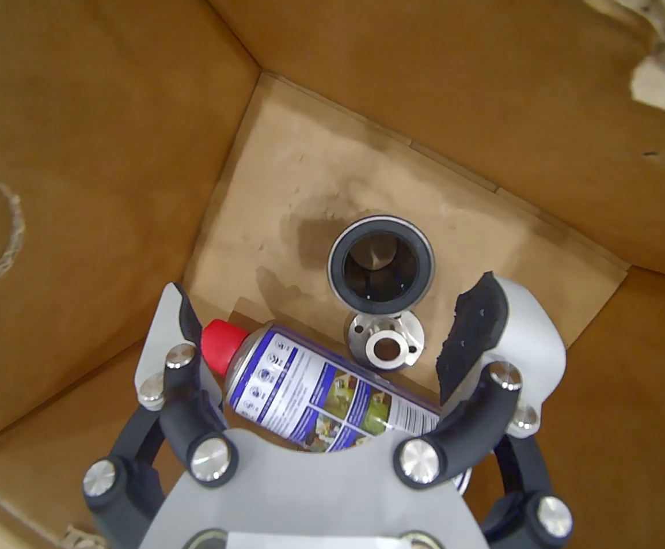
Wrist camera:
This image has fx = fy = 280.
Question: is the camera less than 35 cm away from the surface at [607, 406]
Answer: Yes

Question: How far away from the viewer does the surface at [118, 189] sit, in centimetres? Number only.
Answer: 12.2

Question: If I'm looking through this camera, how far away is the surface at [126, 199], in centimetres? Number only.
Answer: 12.9

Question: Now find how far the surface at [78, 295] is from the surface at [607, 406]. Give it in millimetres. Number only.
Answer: 299

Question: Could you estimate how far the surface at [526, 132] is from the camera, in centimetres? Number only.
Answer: 9.5

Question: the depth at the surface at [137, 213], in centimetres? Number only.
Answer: 14.1

